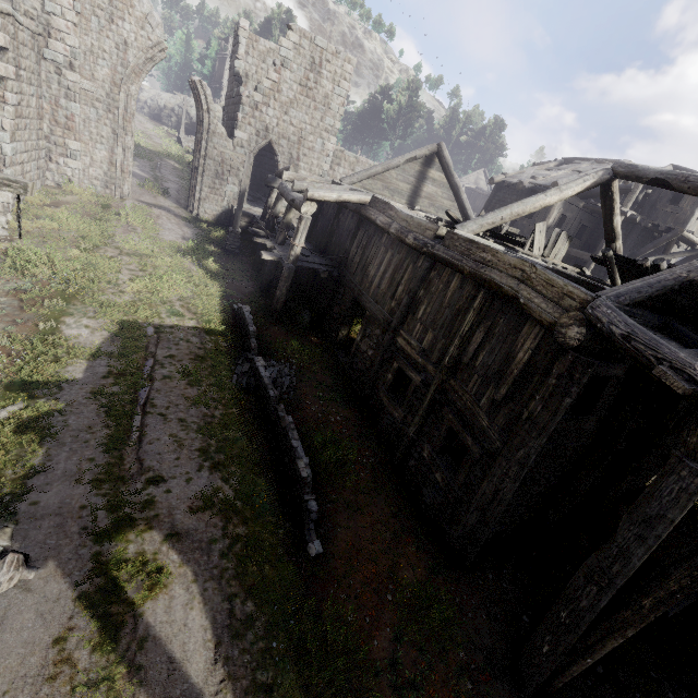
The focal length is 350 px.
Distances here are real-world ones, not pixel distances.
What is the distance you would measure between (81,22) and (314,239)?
13.7 metres

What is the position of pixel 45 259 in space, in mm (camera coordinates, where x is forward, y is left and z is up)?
(11578, 10077, 2985)

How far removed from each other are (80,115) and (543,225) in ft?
69.6

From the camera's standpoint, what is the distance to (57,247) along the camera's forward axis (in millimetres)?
12617

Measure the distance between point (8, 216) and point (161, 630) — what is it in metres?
16.1

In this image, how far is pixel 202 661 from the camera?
471 centimetres

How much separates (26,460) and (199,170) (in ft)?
61.2

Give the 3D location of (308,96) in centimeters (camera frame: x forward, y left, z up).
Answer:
(2056, 241, 1488)

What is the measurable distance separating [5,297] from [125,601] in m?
9.41

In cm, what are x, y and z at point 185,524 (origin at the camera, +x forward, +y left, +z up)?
(617, 288, -309)

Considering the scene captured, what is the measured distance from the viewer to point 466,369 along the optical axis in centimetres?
789

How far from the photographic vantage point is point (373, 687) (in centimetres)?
525

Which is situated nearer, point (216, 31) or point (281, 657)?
point (281, 657)

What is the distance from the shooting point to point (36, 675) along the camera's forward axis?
4.11 m

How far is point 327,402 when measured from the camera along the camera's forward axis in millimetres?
10672

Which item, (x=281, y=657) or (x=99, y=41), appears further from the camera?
(x=99, y=41)

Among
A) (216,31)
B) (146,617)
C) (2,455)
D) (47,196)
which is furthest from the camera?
(216,31)

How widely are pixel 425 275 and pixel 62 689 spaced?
9.77 meters

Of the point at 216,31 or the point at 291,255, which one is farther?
the point at 216,31

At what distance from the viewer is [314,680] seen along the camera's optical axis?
182 inches

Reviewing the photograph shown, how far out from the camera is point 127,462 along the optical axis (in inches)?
268

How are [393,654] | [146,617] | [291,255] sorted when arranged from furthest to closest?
[291,255]
[393,654]
[146,617]

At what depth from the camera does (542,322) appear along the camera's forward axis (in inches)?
251
